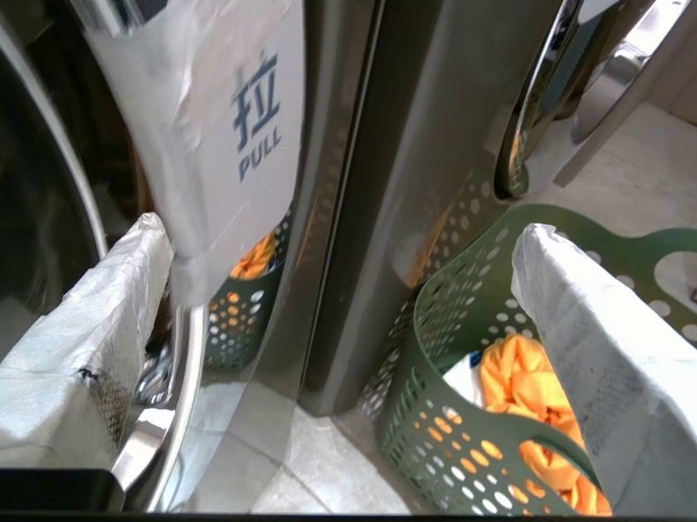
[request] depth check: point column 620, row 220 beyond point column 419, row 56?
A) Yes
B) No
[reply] A
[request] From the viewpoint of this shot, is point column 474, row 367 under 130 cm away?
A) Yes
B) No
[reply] A
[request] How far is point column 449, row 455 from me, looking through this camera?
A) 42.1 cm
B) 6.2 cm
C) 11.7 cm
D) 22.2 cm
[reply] A
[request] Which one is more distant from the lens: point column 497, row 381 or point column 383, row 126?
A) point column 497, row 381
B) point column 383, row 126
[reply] A
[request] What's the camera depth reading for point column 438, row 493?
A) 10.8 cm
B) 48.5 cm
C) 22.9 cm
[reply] B
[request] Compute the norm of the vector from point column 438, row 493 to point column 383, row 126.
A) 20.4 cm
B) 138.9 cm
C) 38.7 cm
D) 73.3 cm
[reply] C
